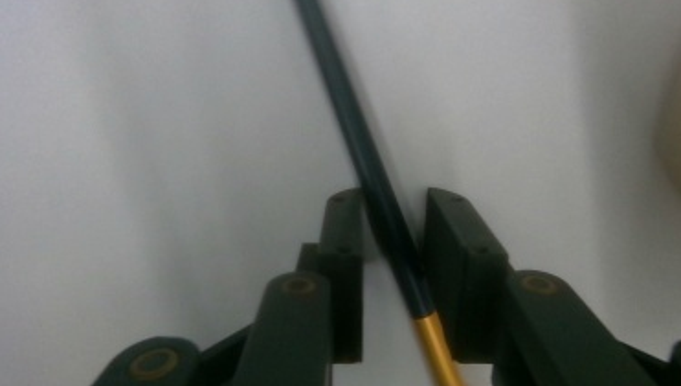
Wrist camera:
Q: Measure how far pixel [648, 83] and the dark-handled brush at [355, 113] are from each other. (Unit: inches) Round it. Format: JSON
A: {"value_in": 3}
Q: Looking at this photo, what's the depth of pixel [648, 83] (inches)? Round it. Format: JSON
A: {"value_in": 4}
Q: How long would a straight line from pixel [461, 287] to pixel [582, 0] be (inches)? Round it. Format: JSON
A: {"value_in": 3}
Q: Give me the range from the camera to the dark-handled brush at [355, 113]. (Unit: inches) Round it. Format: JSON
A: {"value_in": 4}
